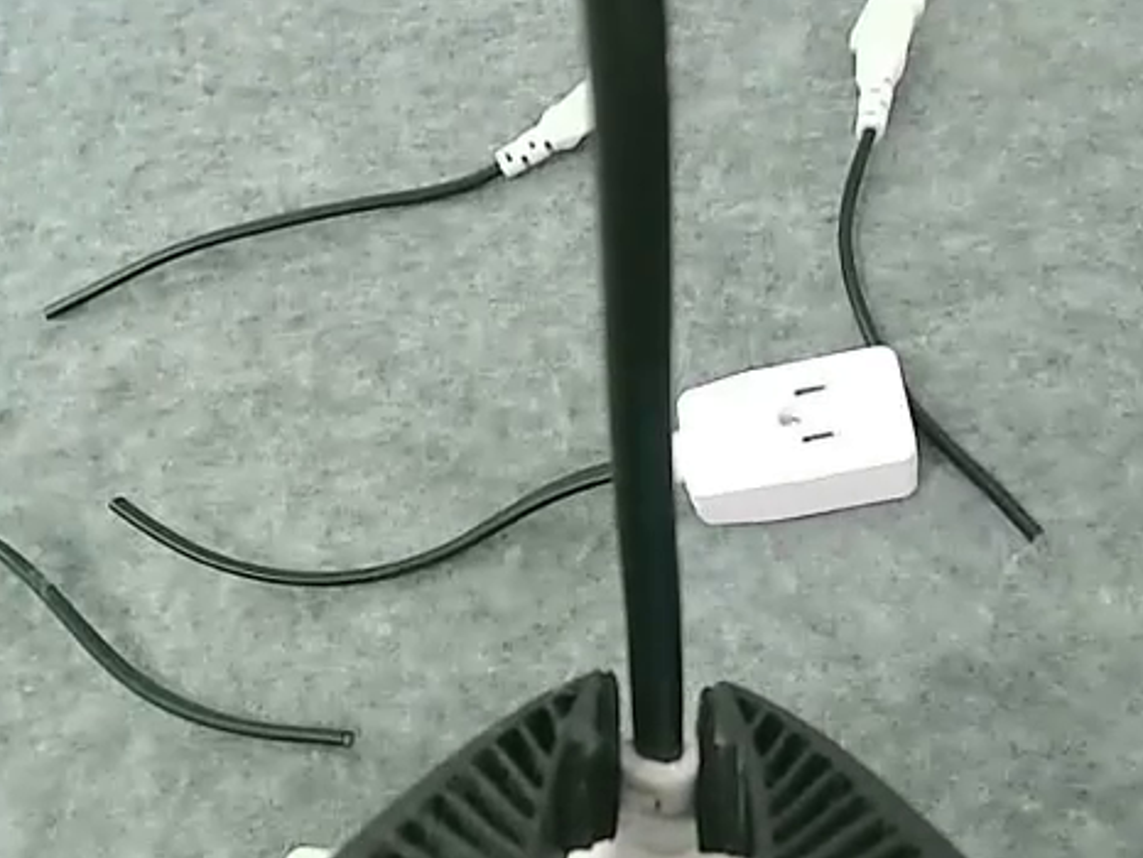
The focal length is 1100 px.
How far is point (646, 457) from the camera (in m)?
0.102
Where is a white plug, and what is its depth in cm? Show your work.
Position in the image: (788, 440)
Opposite edges: (780, 366), (808, 513)
Size in the image = sqrt((808 - 780)**2 + (513 - 366)**2) = 150 px
Real size ~ 3.3 cm
Distance from the camera = focal length * real size / size in the image = 1100 * 3.3 / 150 = 24.2 cm
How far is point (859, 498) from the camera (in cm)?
24.5
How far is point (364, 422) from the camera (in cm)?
27.6
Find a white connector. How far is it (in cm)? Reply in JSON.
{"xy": [891, 15], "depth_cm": 30.2}
